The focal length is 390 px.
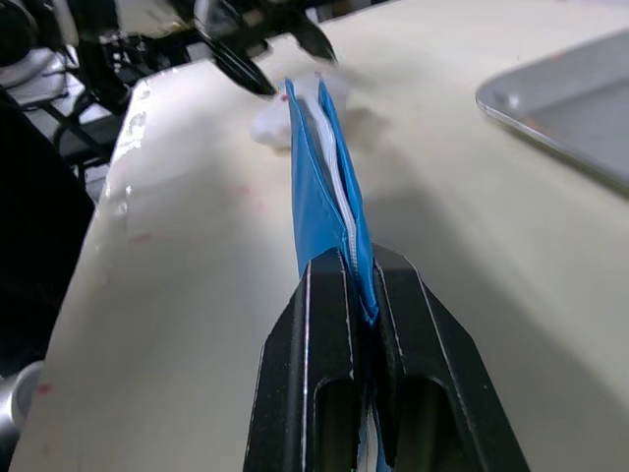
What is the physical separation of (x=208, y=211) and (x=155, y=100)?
1.224ft

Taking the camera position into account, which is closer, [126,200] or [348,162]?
[348,162]

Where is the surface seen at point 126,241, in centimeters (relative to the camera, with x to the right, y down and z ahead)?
(-13.0, 0.6, 27.1)

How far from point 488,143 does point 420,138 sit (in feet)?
0.16

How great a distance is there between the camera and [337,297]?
0.227 ft

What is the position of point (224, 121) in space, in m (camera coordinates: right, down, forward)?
(-0.092, -0.118, 0.408)

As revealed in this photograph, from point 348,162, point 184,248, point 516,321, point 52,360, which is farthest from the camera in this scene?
point 184,248

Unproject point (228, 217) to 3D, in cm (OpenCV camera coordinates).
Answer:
(-5.6, -1.0, 25.9)

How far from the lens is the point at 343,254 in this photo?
86 millimetres

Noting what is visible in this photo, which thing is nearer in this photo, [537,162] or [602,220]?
[602,220]

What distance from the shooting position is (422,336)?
63 mm

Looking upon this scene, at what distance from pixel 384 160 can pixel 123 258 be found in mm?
187

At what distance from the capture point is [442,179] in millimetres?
235

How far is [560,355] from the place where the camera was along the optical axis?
135 millimetres

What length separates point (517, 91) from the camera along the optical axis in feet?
0.93

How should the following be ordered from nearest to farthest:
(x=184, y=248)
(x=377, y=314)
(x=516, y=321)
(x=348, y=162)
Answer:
(x=377, y=314) → (x=348, y=162) → (x=516, y=321) → (x=184, y=248)

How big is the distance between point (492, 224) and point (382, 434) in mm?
157

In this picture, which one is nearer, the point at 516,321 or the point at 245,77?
the point at 516,321

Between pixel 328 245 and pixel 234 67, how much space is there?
285 millimetres

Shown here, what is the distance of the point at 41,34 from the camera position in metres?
0.30

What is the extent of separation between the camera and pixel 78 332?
20.8 cm

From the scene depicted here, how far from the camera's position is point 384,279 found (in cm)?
7.2

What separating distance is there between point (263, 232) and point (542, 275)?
14.7 centimetres
